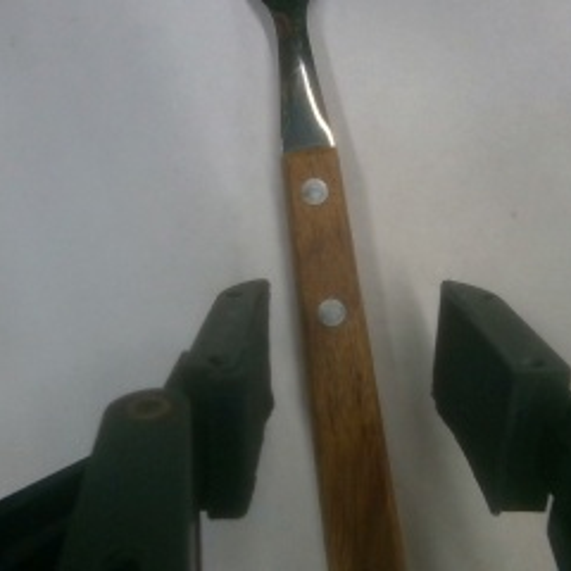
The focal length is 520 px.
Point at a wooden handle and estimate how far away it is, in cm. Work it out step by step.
Position in the image: (353, 465)
Endpoints: (308, 366), (369, 357)
Span in pixels = √((369 − 308)² + (366 − 357)²) = 62 px
True span ≈ 1.3 cm
Depth = focal length × true span ÷ span in pixels = 520 × 1.3 ÷ 62 = 10.9 cm
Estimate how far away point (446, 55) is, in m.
0.13
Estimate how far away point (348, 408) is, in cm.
10.9
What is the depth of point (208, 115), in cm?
13.1
